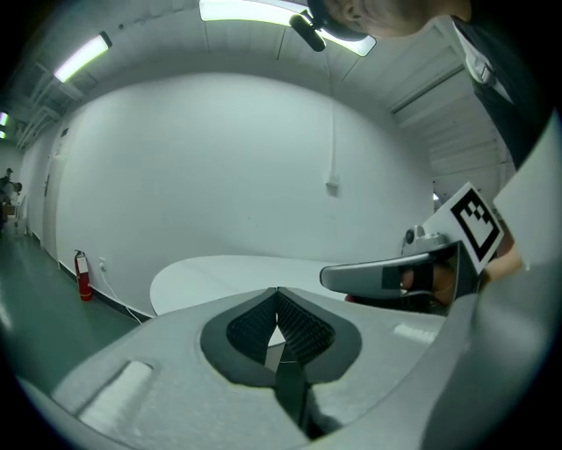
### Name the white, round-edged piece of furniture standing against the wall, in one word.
Table

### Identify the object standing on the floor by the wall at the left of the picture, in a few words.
A fire extinguisher

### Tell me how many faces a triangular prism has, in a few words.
Five faces

### The tabletop at pixel [229, 272] is how far from the camera?
46.7 cm.

### If you measured straight from the tabletop at pixel [229, 272] to the spot at [299, 259] with a ruler, what would you get?
48.4 cm.

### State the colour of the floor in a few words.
Dark green

